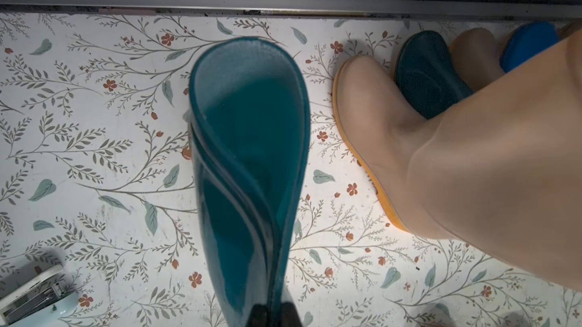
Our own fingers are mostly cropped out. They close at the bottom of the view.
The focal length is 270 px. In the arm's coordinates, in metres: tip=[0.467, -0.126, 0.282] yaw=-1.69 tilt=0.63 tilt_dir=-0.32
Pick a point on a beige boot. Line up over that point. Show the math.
Beige boot: pixel (527, 175)
Where the gripper would land: (271, 314)
Offset right in the picture ≈ 0.183 m
Offset up in the picture ≈ 0.054 m
Picture right, in the arm's axes = (cos(yaw), sin(yaw)) = (cos(-1.69), sin(-1.69)) = (-0.119, -0.993)
Picture up, in the arm's axes = (-sin(yaw), cos(yaw)) = (0.993, -0.119)
Move = offset right * picture right + offset up * picture up = 0.183 * (-0.119, -0.993) + 0.054 * (0.993, -0.119) = (0.032, -0.188) m
New position = tip + move = (0.467, -0.126) + (0.032, -0.188) = (0.499, -0.314) m
Distance to move = sqrt(0.032^2 + (-0.188)^2) = 0.191 m
Already lined up (within 0.02 m)? 0.191 >= 0.02, so no
